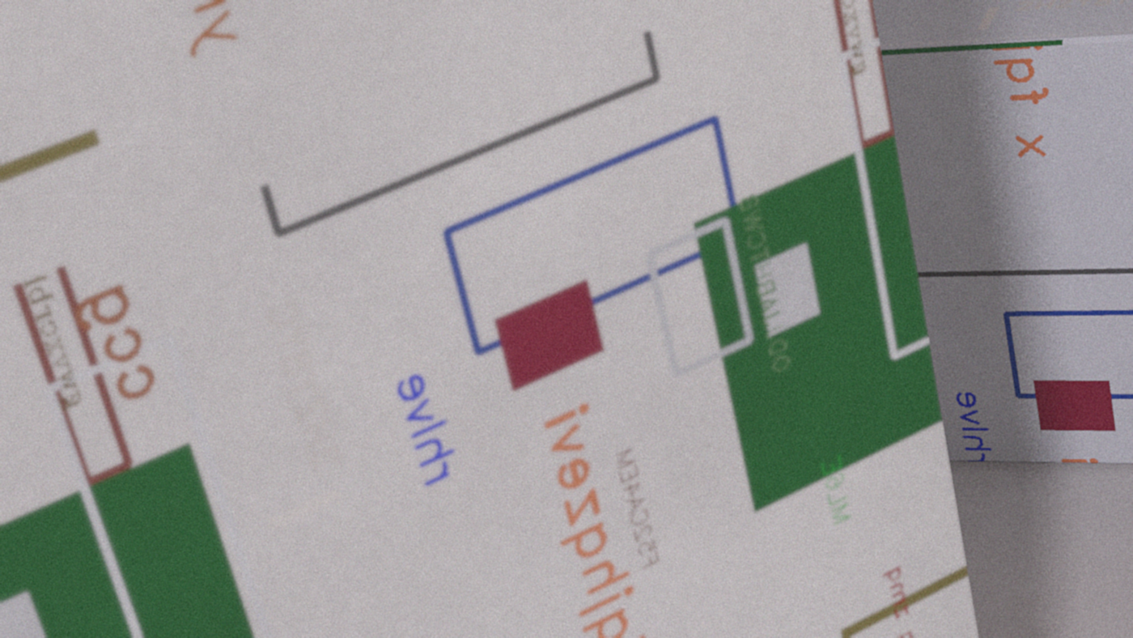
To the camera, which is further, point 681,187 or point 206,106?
point 681,187

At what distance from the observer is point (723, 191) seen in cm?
21.7

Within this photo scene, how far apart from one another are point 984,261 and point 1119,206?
0.03m

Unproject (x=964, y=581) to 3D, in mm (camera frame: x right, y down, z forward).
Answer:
(41, 27, 246)

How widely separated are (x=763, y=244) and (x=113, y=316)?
62mm

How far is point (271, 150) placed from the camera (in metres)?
0.20

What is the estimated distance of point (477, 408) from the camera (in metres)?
0.21

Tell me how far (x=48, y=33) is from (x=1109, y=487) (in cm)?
24.9

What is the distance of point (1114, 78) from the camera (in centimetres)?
36.1

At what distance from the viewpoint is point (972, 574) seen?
37.7cm

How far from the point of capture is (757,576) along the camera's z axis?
233 millimetres

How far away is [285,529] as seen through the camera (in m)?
0.21

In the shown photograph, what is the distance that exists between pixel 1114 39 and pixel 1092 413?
0.219ft

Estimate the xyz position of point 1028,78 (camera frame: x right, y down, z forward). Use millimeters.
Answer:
(71, -37, 366)

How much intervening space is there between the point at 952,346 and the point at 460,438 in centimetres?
19.8

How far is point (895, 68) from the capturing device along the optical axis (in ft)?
1.23

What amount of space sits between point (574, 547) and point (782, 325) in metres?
0.03

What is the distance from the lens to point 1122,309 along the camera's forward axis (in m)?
0.38

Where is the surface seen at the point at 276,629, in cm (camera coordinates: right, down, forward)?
(-2.6, 2.7, 20.9)
